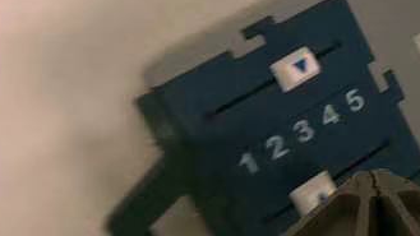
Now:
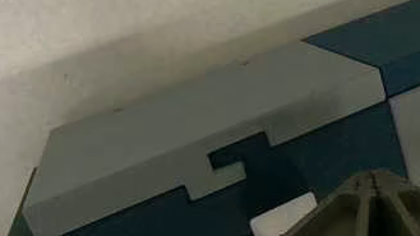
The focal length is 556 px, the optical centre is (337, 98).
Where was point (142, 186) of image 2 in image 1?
[207, 51]
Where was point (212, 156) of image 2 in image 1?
[243, 31]
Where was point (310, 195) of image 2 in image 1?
[305, 48]
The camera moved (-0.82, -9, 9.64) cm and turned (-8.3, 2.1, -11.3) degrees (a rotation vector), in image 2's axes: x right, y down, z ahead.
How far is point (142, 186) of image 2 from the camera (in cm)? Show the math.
Match in image 1: (207, 51)
Lens distortion: small
Without the rotation = (207, 51) rotated by (8.3, -2.1, 11.3) degrees = (202, -60)
Parallax in y = -60 − 186 = -246 px
Pixels from centre = -60 − 98 = -158 px
Depth = (focal length × move down − pixels from centre × move ahead) ÷ parallax = (556 × (-9) − (-158) × 9.64) ÷ (-246) = (-5004 − (-1523.12)) ÷ (-246) = -3480.88 ÷ (-246) = 14.1 cm
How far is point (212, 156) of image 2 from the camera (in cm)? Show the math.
Match in image 1: (243, 31)
Lens distortion: small
Without the rotation = (243, 31) rotated by (8.3, -2.1, 11.3) degrees = (242, -73)
Parallax in y = -73 − 156 = -229 px
Pixels from centre = -73 − 98 = -171 px
Depth = (focal length × move down − pixels from centre × move ahead) ÷ parallax = (556 × (-9) − (-171) × 9.64) ÷ (-229) = (-5004 − (-1648.44)) ÷ (-229) = -3355.56 ÷ (-229) = 14.7 cm
